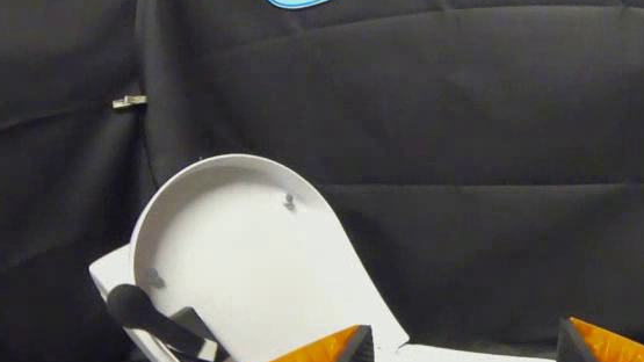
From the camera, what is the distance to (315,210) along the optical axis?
0.574 m

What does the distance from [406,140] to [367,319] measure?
0.399 meters

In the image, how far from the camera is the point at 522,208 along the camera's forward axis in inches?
26.13

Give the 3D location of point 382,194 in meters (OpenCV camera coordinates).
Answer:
(0.130, 0.033, 0.816)

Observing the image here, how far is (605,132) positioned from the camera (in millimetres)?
532

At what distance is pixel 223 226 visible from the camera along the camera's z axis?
474mm

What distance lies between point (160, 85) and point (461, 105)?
864 millimetres

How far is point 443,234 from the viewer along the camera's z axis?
2.538 ft

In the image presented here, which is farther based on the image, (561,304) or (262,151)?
(262,151)

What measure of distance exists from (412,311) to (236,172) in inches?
25.62

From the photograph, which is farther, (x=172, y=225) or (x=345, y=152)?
(x=345, y=152)

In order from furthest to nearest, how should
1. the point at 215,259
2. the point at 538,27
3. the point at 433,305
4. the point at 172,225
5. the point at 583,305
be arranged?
the point at 433,305 > the point at 583,305 > the point at 538,27 > the point at 215,259 > the point at 172,225

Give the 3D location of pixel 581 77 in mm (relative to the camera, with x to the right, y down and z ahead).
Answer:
(436, -217, 525)

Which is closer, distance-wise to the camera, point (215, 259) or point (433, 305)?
point (215, 259)

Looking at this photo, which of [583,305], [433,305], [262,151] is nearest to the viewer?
[583,305]

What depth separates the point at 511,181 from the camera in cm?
65.8

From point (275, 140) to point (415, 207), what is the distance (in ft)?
1.251

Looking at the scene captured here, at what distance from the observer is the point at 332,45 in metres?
0.764

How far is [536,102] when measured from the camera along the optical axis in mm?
585

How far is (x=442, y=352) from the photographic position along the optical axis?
50.6 cm

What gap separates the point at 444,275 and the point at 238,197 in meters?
0.541

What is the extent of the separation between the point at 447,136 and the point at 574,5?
1.243ft

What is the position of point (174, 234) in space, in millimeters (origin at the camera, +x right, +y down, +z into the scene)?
(-175, 67, 412)
